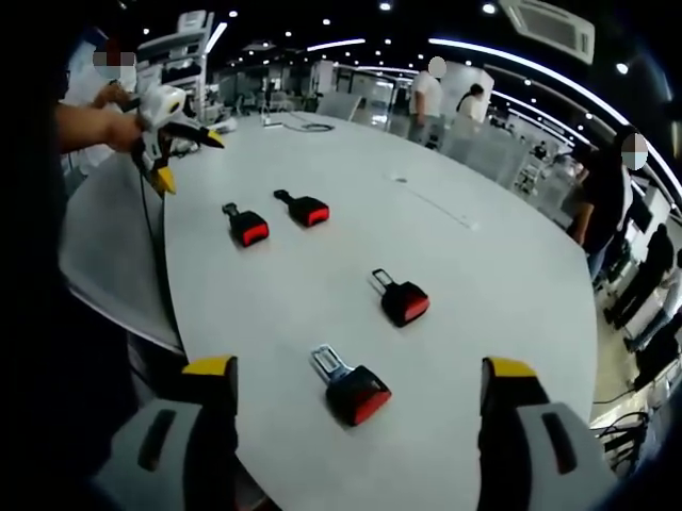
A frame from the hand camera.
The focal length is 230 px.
1. I need to know which is nearer the camera, pixel (499, 114) or pixel (342, 438).
pixel (342, 438)
2. what depth is pixel (184, 273) at
Answer in m.
roughly 0.274 m
3. How far is pixel (248, 278) from where the picture was taken? Answer in m.
roughly 0.288 m
4. Pixel (399, 430) vs pixel (330, 81), which is nearer the lens?
pixel (399, 430)
